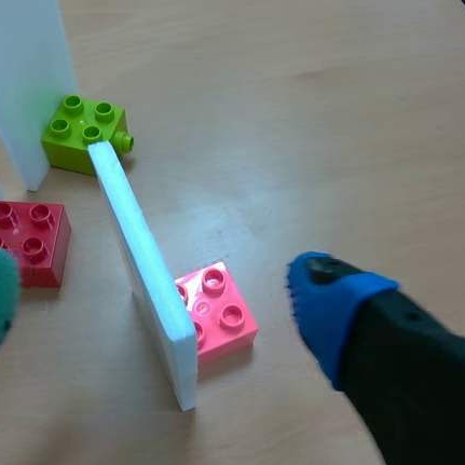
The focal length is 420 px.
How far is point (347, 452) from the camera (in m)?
0.158
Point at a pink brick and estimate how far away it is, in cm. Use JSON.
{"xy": [219, 313], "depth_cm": 16.1}
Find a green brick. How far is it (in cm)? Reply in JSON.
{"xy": [85, 132], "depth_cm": 20.3}
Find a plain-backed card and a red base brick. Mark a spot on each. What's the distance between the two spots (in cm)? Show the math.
Plain-backed card: at (13, 77), depth ≈ 16.8 cm
Red base brick: at (24, 243), depth ≈ 17.3 cm
Offset across the image ≈ 6.7 cm
Depth offset = 17.3 - 16.8 = 0.5 cm
Total distance = sqrt(offset across the image^2 + depth offset^2) = sqrt(6.7^2 + 0.5^2) = 6.7 cm
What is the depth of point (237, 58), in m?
0.264
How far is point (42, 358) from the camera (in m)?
0.174
